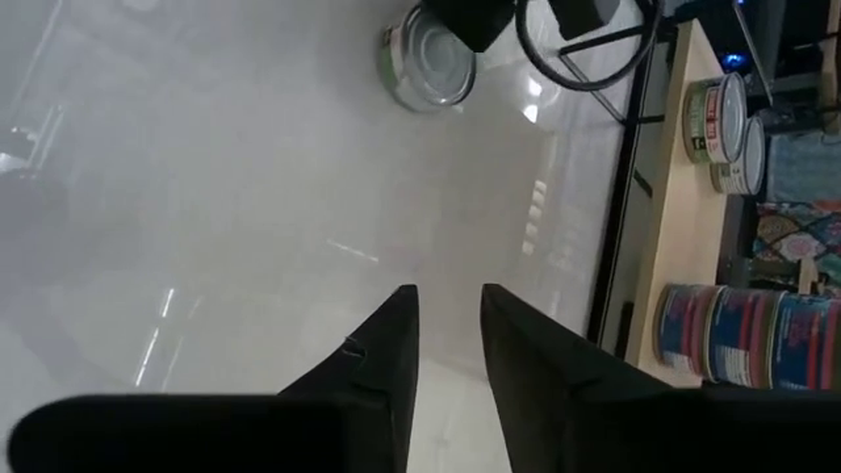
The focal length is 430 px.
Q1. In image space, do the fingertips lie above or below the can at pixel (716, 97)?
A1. The fingertips appear below the can at pixel (716, 97) in the camera image.

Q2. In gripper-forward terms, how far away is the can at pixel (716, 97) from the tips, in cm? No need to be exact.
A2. About 32 centimeters.

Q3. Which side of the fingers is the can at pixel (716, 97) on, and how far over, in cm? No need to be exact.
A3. From here, 26 centimeters right.

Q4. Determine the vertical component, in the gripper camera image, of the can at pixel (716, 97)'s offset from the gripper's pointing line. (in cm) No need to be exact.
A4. You need 4 centimeters up.

